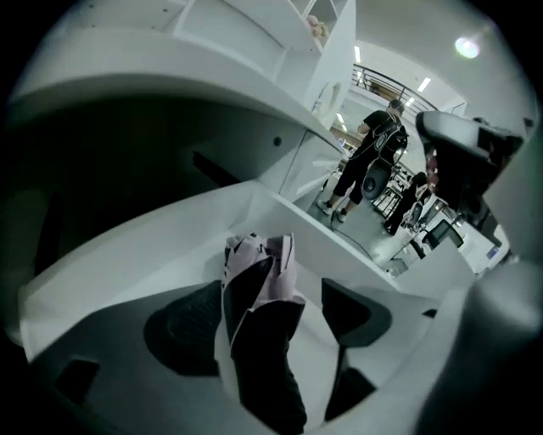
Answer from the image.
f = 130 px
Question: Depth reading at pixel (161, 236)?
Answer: 109 mm

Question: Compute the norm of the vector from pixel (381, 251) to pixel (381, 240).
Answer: 346 mm

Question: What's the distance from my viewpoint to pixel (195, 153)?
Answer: 323 mm

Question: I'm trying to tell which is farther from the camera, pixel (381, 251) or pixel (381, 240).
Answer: pixel (381, 240)

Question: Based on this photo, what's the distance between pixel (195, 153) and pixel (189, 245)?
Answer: 310 mm

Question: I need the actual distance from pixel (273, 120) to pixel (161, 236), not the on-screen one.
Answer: 222 mm

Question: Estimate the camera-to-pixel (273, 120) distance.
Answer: 175 mm

